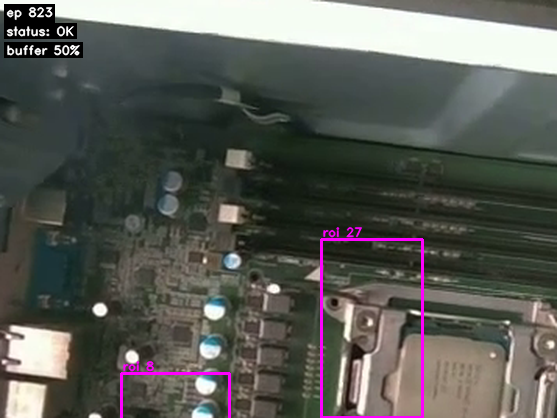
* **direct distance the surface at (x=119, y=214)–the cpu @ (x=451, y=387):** 5.8 inches.
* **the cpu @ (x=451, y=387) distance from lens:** 8.9 inches.
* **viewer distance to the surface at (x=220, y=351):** 9.6 inches.
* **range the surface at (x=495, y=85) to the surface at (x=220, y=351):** 6.0 inches.
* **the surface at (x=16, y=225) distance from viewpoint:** 9.1 inches.
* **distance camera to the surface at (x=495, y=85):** 5.6 inches.
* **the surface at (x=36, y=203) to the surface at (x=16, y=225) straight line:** 0.4 inches.
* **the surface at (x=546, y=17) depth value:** 3.6 inches.
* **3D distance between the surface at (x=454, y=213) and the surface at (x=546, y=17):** 6.0 inches.
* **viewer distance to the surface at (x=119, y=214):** 10.0 inches.
